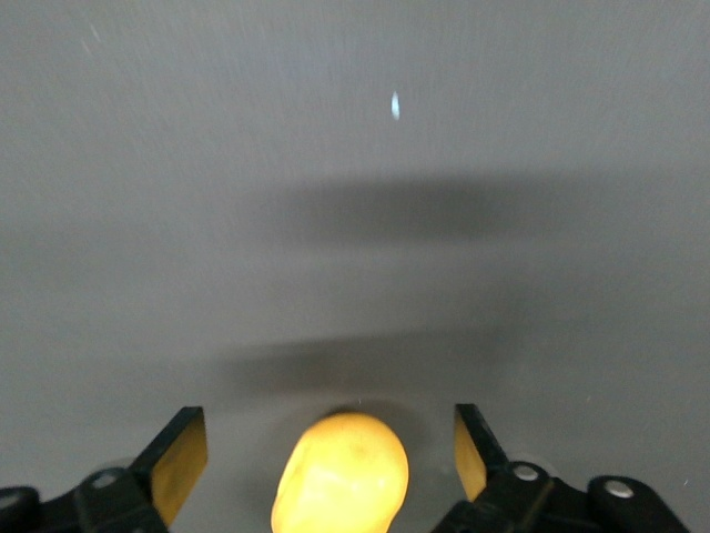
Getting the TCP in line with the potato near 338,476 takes 0 cm right and 4 cm down.
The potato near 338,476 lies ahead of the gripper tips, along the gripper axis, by 4 cm.
